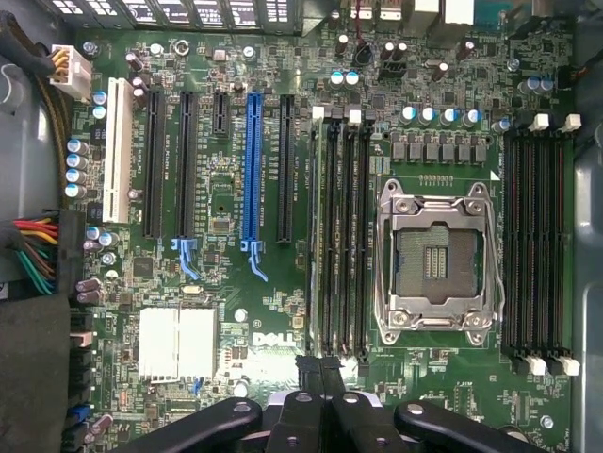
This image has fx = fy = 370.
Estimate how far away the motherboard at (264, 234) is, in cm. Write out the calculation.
Actual size: about 30.3 cm
Endpoints: (87, 234), (570, 234)
Size in the image = 570 - 87 = 483 px
Depth = focal length * actual size / size in the image = 370 * 30.3 / 483 = 23.2 cm
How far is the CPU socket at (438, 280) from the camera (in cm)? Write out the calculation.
Actual size: about 8.3 cm
Endpoints: (437, 330), (440, 196)
Size in the image = sqrt((440 - 437)^2 + (330 - 196)^2) = 134 px
Depth = focal length * actual size / size in the image = 370 * 8.3 / 134 = 22.9 cm
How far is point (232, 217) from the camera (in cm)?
23.2
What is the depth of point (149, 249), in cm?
23.0
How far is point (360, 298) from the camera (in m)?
0.23
